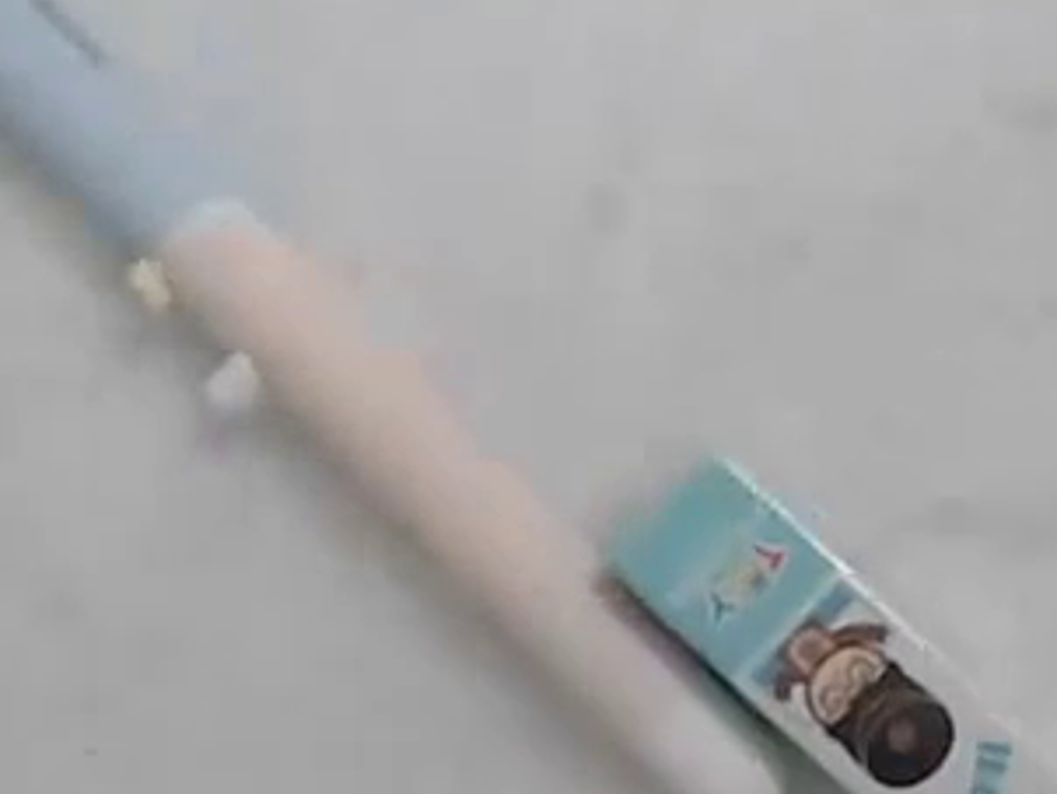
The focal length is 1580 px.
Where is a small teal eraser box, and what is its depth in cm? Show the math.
Location: (719, 557)
Edge pixels: (830, 773), (941, 656)
Span in pixels = √((941 - 830)² + (773 - 656)²) = 161 px
Actual span ≈ 1.6 cm
Distance from the camera = focal length · actual span / span in pixels = 1580 · 1.6 / 161 = 15.7 cm
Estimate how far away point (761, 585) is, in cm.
15.7
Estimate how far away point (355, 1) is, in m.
0.167
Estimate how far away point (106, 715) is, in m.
0.167
